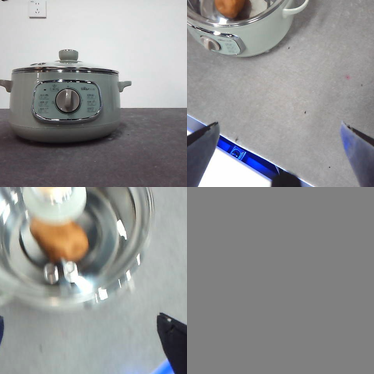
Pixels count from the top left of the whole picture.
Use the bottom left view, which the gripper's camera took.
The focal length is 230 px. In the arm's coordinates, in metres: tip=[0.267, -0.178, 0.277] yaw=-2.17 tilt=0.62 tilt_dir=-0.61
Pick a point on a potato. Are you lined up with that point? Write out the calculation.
Potato: at (59, 240)
Where the gripper would land, going straight down: (81, 331)
Gap right in the image ≈ -0.029 m
Gap up in the image ≈ 0.120 m
Image right, in the arm's axes = (cos(yaw), sin(yaw)) = (cos(-2.17), sin(-2.17)) = (-0.564, -0.826)
Image up, in the arm's axes = (-sin(yaw), cos(yaw)) = (0.826, -0.564)
Move = gap right × image right + gap up × image up = -0.029 × (-0.564, -0.826) + 0.120 × (0.826, -0.564) = (0.115, -0.044) m
Target = tip + move = (0.267, -0.178) + (0.115, -0.044) = (0.382, -0.222) m
Length of the move = √(0.115² + (-0.044)²) = 0.123 m
Lined up (within 0.02 m)? 0.123 ≥ 0.02, so no
